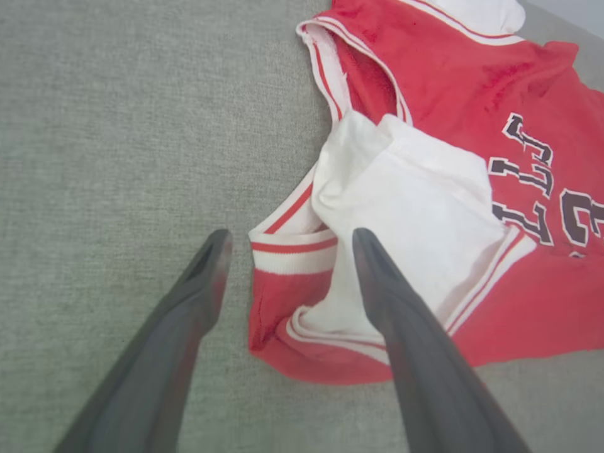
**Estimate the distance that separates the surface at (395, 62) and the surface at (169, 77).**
5.5 inches

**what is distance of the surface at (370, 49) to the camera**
7.6 inches

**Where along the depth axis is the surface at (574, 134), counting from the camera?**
10.2 inches

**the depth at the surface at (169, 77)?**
6.3 inches

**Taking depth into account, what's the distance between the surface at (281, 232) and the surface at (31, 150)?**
4.6 inches

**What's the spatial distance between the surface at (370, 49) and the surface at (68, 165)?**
7.1 inches

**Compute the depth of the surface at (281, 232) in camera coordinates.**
6.0 inches

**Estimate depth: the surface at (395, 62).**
7.9 inches

